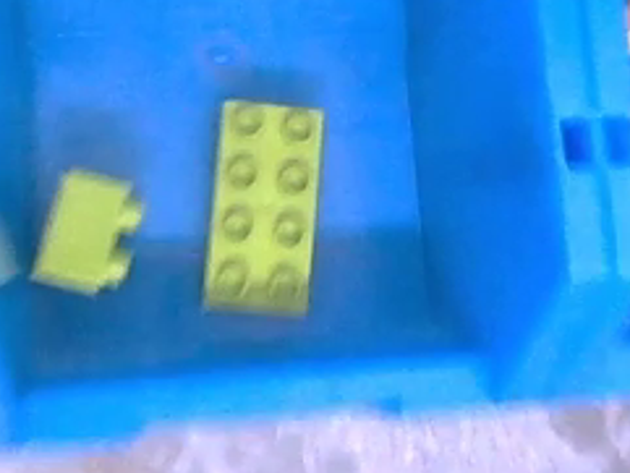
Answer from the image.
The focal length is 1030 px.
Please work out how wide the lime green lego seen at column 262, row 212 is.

The lime green lego seen at column 262, row 212 has a width of 3.1 centimeters.

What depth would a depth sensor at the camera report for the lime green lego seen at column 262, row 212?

Relative to the camera, the lime green lego seen at column 262, row 212 sits at a depth of 31.5 centimeters.

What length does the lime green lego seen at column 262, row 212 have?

Tip to tip, the lime green lego seen at column 262, row 212 measures about 6.3 centimeters.

